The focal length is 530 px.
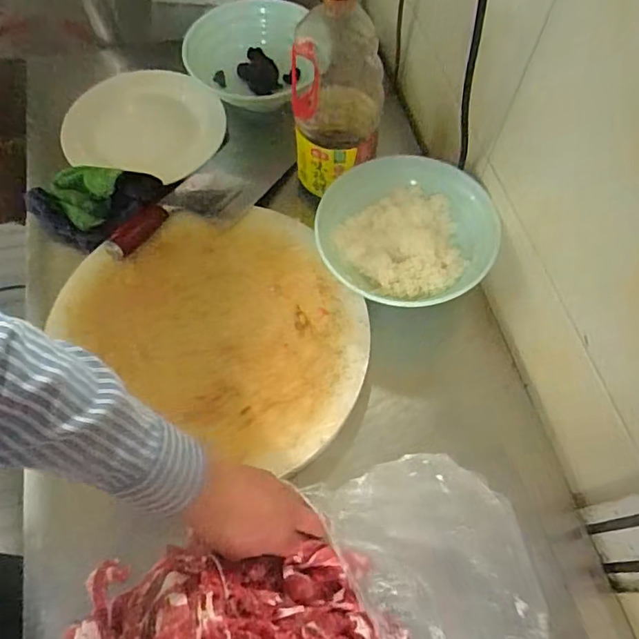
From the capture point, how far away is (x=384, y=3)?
1.033 metres

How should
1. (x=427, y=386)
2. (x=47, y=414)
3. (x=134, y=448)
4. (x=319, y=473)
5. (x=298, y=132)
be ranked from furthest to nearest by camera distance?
(x=427, y=386), (x=298, y=132), (x=319, y=473), (x=134, y=448), (x=47, y=414)

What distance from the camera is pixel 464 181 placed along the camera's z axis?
0.672 m

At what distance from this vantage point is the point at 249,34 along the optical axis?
0.860 meters

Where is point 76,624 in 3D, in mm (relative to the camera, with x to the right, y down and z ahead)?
(-240, 302, 524)

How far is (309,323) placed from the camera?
0.652 metres

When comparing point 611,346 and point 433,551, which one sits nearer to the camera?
point 433,551

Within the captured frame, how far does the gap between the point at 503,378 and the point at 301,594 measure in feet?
1.158

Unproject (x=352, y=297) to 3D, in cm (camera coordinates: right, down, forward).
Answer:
(4.1, -2.7, 66.6)

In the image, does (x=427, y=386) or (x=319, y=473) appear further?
(x=427, y=386)

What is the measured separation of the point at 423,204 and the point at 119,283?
1.316 ft

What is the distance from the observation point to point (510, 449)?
2.155 ft

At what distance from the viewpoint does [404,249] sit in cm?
66.8

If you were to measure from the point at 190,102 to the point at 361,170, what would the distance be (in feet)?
1.052

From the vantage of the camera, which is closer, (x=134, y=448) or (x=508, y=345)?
(x=134, y=448)

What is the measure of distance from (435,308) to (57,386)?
498 mm

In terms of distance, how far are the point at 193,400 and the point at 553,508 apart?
17.09 inches

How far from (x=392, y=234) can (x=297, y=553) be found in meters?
0.400

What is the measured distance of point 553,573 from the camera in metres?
0.591

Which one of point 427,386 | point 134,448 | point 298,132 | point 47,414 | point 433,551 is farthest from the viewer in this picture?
point 427,386

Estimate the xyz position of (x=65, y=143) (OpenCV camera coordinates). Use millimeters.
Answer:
(-395, -273, 823)

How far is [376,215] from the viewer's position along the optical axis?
2.314ft

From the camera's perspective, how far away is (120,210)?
2.340ft
